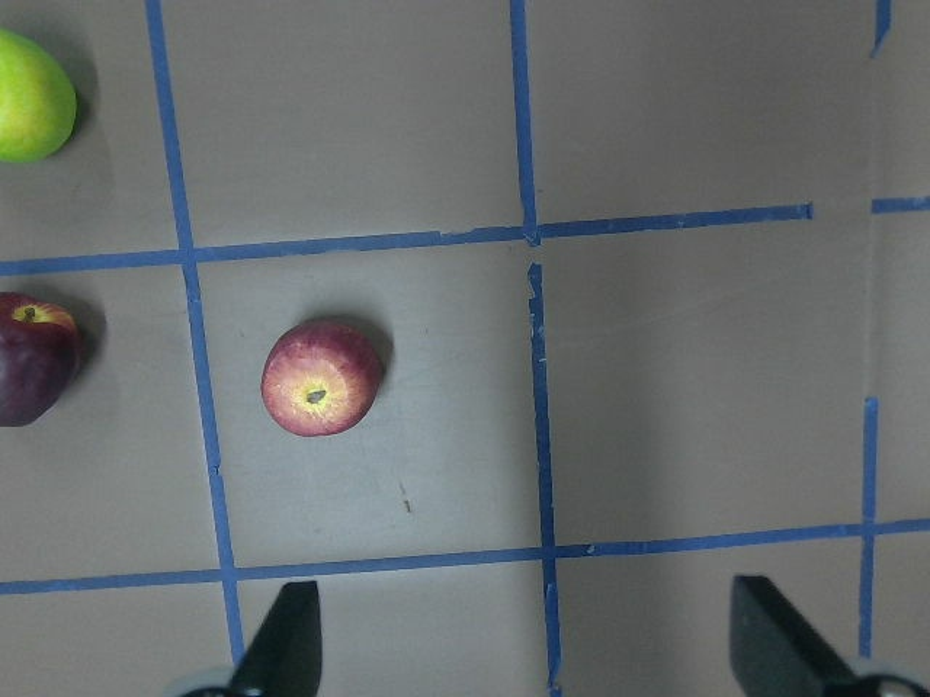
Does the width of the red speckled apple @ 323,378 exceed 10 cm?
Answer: Nope
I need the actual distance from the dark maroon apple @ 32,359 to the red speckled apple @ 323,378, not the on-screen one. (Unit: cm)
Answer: 18.4 cm
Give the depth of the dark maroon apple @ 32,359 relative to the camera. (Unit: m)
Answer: 0.422 m
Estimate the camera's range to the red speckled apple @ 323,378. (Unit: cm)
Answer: 41.6 cm
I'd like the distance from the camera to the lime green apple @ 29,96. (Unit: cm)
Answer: 40.2 cm
